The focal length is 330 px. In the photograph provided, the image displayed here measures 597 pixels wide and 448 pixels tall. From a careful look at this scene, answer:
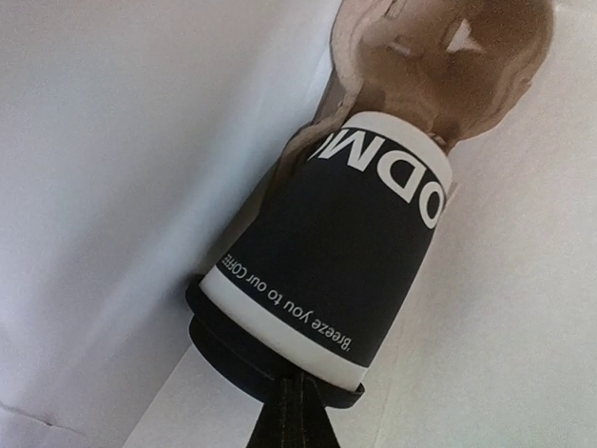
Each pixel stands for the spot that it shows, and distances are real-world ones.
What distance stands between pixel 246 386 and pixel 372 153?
0.10 m

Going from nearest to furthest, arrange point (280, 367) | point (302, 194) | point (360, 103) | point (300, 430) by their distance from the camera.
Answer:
1. point (300, 430)
2. point (280, 367)
3. point (302, 194)
4. point (360, 103)

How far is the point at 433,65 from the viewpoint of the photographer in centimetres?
16.0

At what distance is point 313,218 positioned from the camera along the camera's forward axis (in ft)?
0.38

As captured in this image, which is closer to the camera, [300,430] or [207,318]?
[300,430]

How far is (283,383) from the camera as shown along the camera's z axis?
0.09m

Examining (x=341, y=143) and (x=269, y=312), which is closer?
(x=269, y=312)

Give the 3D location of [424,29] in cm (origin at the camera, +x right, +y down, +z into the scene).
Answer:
(7.3, -11.1, 15.5)

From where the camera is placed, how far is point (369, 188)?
122mm

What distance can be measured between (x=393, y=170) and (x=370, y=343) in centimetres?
6.8

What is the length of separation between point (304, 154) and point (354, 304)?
0.268ft

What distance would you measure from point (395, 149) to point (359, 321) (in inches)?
2.81

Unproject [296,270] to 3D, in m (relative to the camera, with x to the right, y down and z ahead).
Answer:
(-0.001, 0.015, 0.107)

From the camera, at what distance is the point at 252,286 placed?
10.5 cm

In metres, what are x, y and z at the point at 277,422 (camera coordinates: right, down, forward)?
(-0.005, 0.047, 0.068)

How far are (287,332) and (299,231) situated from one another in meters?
0.04

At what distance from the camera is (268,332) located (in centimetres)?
10.0

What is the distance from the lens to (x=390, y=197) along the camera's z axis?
124 mm

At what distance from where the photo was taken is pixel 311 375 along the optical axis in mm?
97

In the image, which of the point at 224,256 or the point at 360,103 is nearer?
the point at 224,256

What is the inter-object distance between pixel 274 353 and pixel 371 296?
0.04m

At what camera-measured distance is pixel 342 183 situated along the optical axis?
0.12m

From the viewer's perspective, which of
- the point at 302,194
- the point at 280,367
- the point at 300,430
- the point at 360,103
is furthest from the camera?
the point at 360,103
